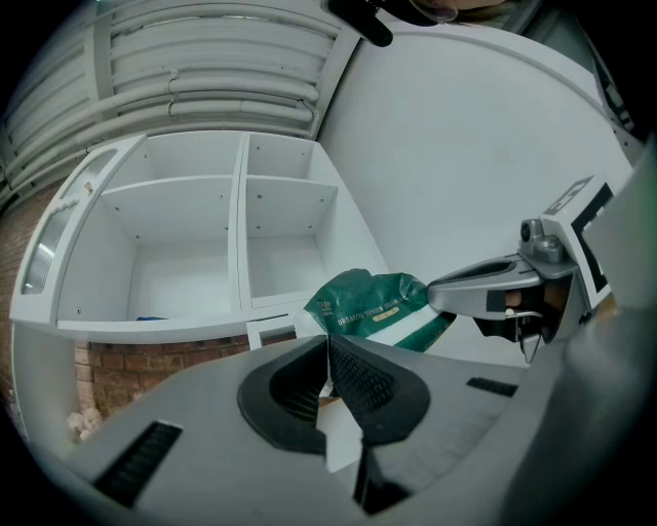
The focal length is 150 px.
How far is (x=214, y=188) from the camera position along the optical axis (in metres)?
0.303

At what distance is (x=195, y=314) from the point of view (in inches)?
13.14

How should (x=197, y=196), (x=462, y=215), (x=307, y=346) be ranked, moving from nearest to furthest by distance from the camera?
(x=307, y=346) → (x=197, y=196) → (x=462, y=215)

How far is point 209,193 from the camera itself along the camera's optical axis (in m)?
0.308

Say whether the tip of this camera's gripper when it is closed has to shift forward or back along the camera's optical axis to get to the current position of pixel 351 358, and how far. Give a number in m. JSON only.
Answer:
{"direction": "back", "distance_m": 0.028}

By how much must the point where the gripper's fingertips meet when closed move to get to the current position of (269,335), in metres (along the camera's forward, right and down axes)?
(0.095, -0.093, 0.056)

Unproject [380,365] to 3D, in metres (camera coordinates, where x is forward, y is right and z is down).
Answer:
(0.064, 0.025, 0.050)

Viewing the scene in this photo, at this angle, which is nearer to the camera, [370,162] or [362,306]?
[362,306]

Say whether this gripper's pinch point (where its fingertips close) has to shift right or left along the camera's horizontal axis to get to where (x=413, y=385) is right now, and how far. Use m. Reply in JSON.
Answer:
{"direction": "right", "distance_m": 0.025}

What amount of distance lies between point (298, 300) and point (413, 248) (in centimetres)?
55.1

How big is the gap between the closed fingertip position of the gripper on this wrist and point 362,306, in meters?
0.038

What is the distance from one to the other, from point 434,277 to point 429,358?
57.8 centimetres

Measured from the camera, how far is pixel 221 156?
1.519ft

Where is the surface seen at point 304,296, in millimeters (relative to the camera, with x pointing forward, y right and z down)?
(237, -37, 56)

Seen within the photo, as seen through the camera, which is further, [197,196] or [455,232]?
[455,232]

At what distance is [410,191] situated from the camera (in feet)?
1.867

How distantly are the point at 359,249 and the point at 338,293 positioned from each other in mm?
267

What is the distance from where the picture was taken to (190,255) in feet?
1.295

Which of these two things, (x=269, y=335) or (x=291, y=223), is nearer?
(x=269, y=335)

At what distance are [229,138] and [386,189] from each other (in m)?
0.697

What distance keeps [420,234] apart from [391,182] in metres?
0.283

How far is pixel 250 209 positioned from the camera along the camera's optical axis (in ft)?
1.305

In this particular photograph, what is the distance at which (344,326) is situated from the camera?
0.125m

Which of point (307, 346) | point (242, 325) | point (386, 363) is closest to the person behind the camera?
point (386, 363)

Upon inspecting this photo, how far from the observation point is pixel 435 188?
0.470 metres

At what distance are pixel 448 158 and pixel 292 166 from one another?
61.8 cm

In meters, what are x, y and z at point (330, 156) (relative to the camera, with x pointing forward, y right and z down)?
(1.090, 0.017, -0.820)
